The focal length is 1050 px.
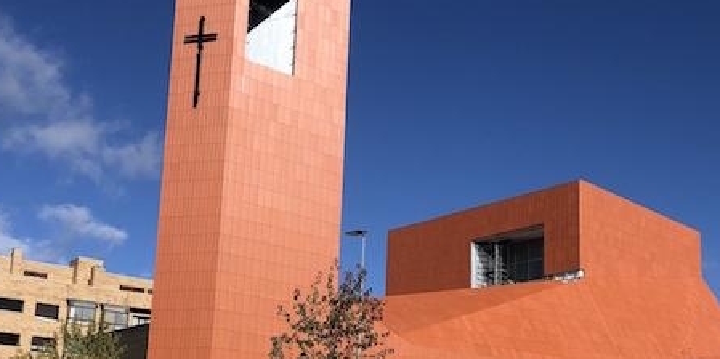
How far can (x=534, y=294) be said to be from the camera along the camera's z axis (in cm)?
6956

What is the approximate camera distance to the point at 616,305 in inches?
2986

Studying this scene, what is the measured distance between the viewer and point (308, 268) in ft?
172

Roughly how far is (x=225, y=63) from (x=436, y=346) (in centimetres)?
1924

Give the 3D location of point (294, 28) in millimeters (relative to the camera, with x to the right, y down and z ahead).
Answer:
(-3449, -7987, 55836)

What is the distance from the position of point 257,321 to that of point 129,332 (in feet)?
64.2

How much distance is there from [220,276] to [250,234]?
9.16 feet

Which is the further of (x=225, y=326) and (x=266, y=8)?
(x=266, y=8)

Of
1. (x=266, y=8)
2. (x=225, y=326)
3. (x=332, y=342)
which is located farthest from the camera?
(x=266, y=8)

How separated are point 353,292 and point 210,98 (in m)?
23.3

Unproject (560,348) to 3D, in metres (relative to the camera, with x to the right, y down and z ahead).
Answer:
(12.85, 10.85, 66.47)

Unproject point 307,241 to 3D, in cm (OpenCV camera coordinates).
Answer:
(-265, 311, 5292)

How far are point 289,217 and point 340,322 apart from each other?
2223 centimetres

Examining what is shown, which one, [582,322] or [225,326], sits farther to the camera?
[582,322]

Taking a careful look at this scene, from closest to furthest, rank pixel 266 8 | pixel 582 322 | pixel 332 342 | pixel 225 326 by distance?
pixel 332 342
pixel 225 326
pixel 266 8
pixel 582 322

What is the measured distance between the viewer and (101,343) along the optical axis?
41.0m

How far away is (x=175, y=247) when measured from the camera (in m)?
50.6

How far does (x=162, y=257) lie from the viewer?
1998 inches

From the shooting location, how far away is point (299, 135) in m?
54.1

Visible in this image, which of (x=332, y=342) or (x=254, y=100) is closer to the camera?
(x=332, y=342)

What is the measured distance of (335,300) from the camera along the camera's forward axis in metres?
30.9

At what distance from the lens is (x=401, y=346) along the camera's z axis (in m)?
54.8

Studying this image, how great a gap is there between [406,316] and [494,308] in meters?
6.05
